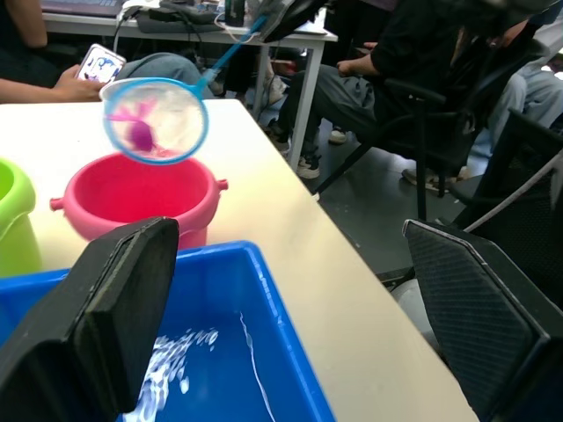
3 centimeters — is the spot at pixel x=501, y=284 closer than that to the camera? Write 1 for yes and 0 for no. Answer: 0
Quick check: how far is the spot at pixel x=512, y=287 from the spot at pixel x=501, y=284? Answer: 0.2 centimeters
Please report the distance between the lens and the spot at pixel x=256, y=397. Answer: 22.6 centimeters
